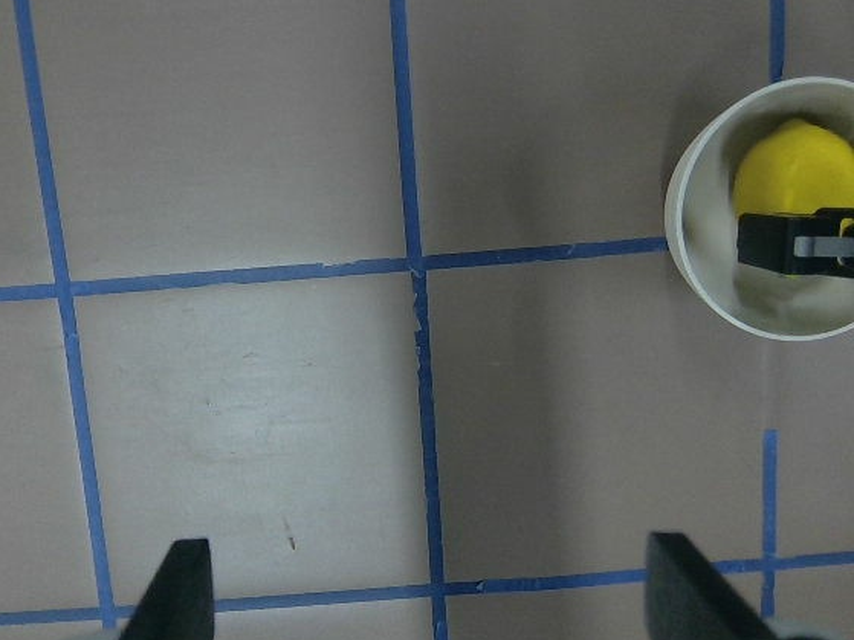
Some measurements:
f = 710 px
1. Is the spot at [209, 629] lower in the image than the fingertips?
Yes.
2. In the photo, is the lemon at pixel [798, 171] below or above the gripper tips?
Above.
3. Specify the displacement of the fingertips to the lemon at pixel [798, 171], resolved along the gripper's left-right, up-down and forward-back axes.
Right 23.9 cm, then up 10.1 cm, then forward 27.3 cm.
